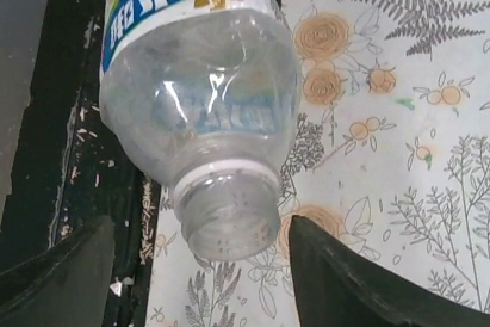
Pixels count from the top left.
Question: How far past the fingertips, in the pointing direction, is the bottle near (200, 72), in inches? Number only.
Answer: 1.0

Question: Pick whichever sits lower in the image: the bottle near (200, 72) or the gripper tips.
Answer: The gripper tips.

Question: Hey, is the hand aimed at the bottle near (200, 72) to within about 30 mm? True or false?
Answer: False.

